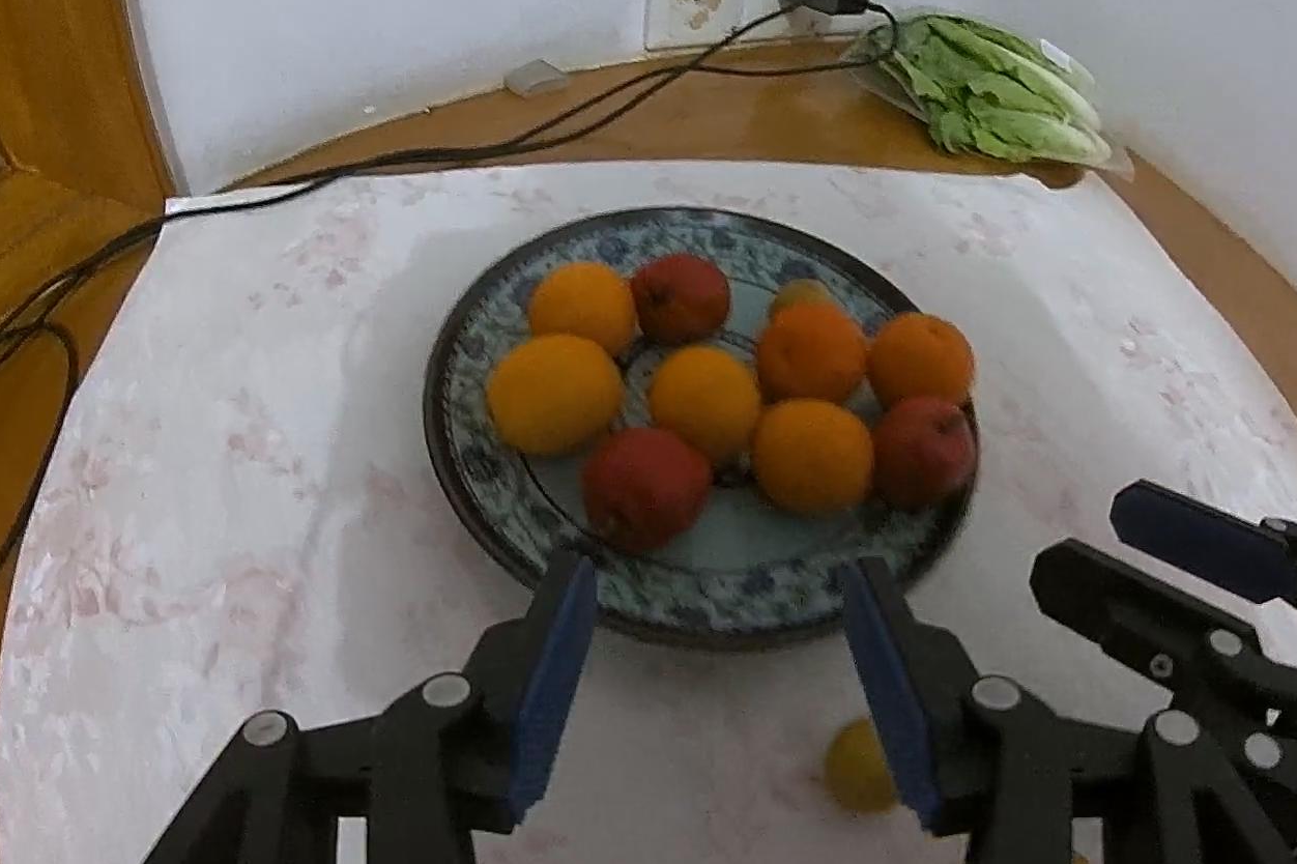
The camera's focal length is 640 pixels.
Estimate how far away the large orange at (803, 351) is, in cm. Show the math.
True size ≈ 3.3 cm
Edge pixels: (756, 348), (865, 355)
Size in the image = √((865 - 756)² + (355 - 348)²) = 109 px
Distance from the camera = focal length · true size / size in the image = 640 · 3.3 / 109 = 19.4 cm
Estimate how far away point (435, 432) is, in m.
0.163
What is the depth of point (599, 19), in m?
0.368
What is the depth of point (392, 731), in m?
0.065
